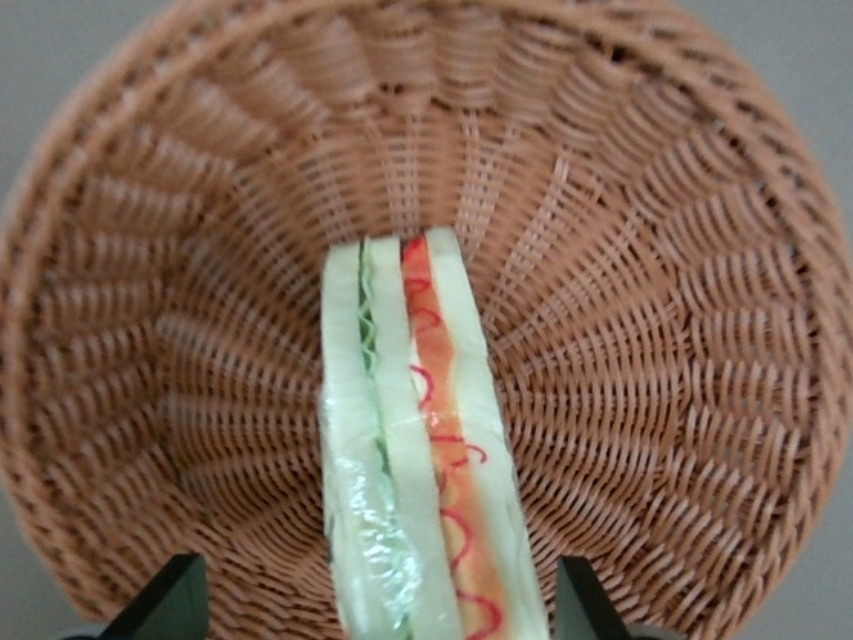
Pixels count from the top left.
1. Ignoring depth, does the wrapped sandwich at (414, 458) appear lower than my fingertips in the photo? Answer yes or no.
no
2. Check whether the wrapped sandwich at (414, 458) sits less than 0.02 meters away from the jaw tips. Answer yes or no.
no
